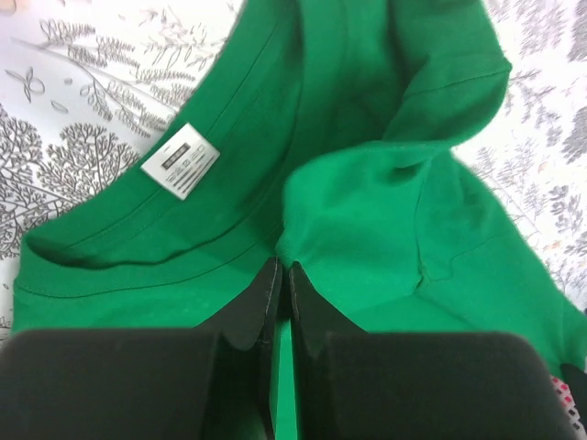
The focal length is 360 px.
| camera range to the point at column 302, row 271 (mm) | 124 |
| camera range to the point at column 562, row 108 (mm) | 287 |
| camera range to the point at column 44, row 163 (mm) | 161 |
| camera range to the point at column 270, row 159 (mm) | 198 |
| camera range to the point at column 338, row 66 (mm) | 184 |
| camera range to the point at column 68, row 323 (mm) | 192 |
